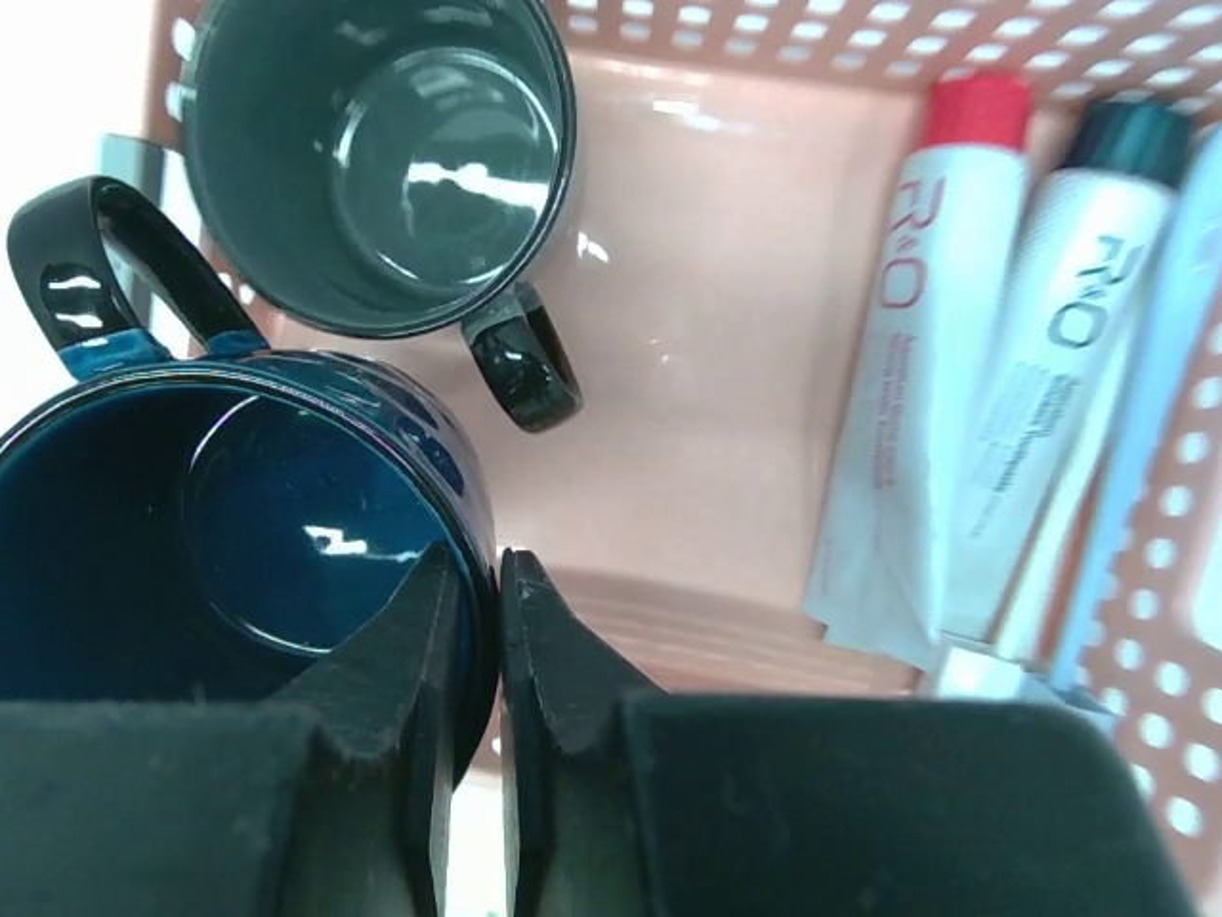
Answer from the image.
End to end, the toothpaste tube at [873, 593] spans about 6.5 inches.
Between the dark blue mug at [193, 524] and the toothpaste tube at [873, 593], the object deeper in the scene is the toothpaste tube.
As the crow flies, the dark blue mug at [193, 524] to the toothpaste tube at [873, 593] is 7.5 inches.
